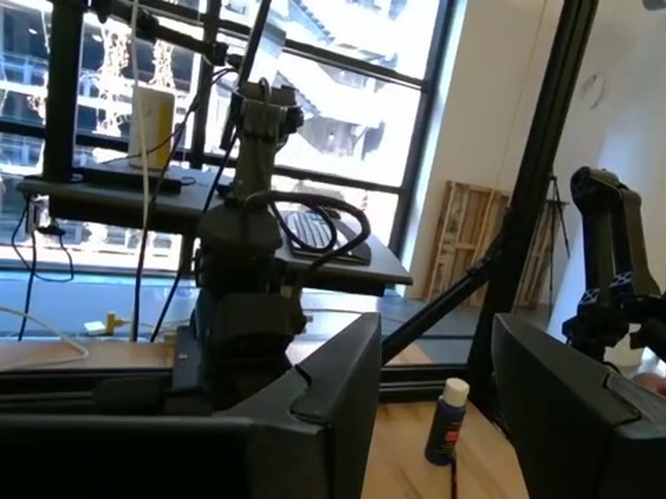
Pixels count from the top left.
Measured sideways from the fingers, the position of the bottle is 5.6 centimeters to the right.
Per the wrist feed, pointing the jaws at the bottle needs a move down.
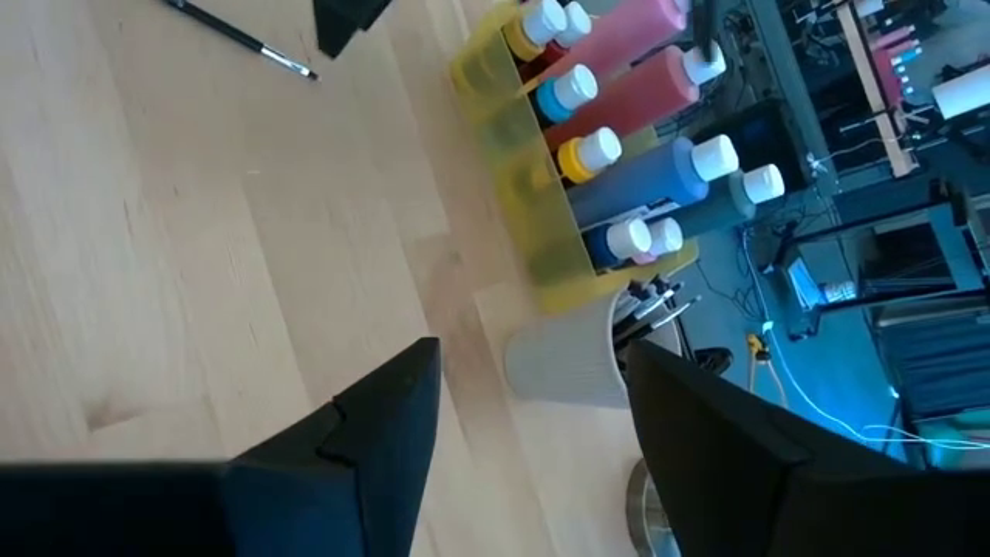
Measured sideways from the fingers, the position of the tall pink bottle at <652, 92> is 11.8 centimeters to the right.
Per the wrist feed, pointing the jaws at the tall pink bottle at <652, 92> needs a move up.
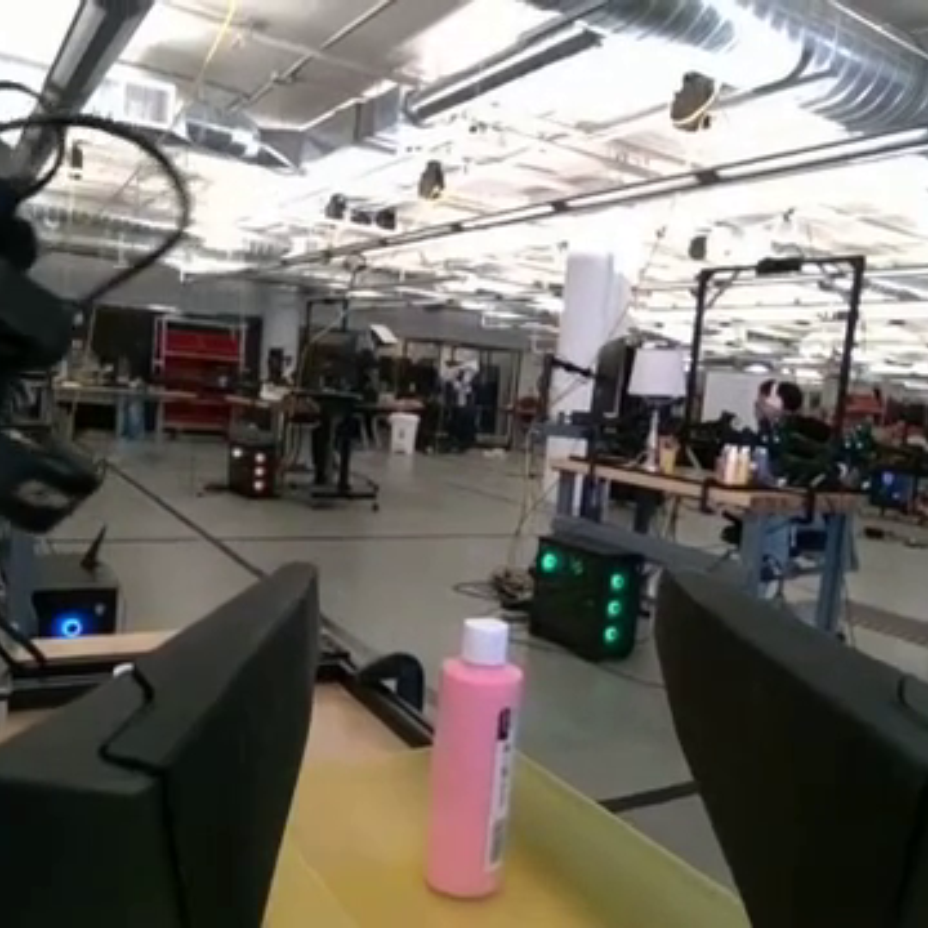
Per the wrist feed, pointing the jaws at the large pink bottle at <470, 772> needs a move down.
